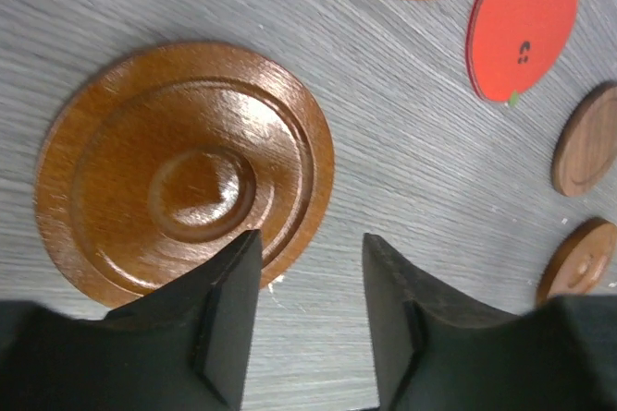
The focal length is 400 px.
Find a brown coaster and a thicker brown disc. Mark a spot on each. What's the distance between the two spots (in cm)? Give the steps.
Brown coaster: pixel (188, 152), depth ≈ 14.1 cm
Thicker brown disc: pixel (580, 262), depth ≈ 38.1 cm
Gap in the image plane ≈ 31.1 cm
Depth gap = 38.1 - 14.1 = 24.0 cm
Total distance = √(gap in the image plane² + depth gap²) = √(31.1² + 24.0²) = 39.3 cm
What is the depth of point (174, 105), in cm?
13.1
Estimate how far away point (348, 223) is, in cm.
20.6
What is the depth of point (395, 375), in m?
0.091
